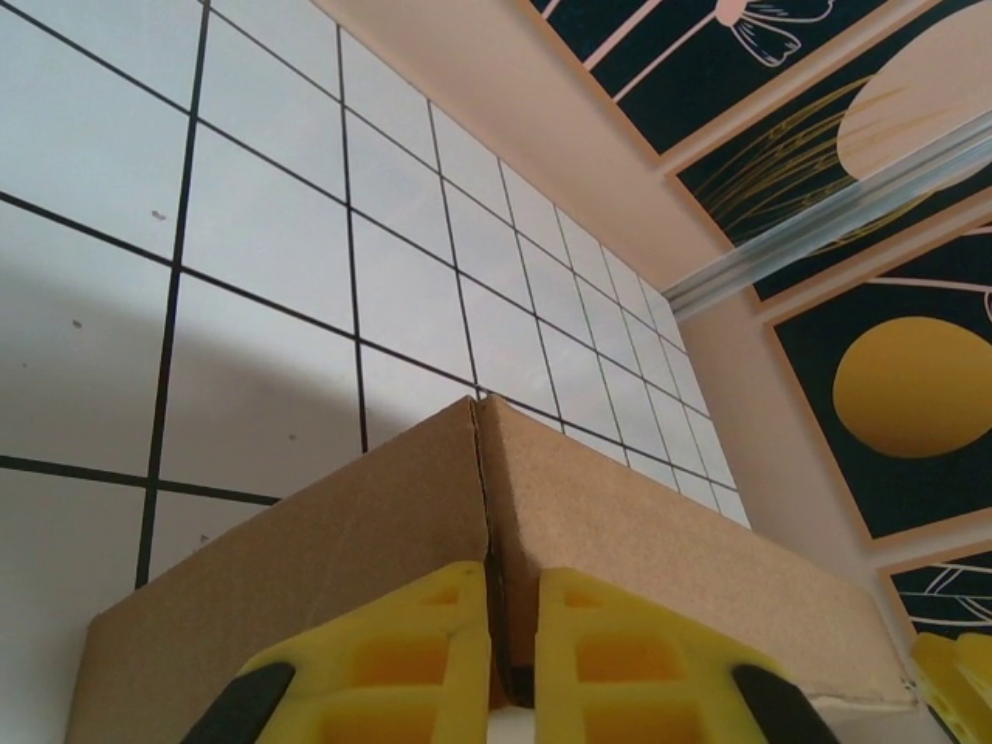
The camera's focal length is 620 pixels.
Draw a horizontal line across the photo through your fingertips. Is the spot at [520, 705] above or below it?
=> below
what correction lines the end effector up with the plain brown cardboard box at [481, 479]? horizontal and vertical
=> 0.3 cm to the left / 1.1 cm up
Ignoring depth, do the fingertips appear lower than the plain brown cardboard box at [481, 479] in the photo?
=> yes
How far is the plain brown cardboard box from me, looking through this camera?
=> approx. 10.3 cm
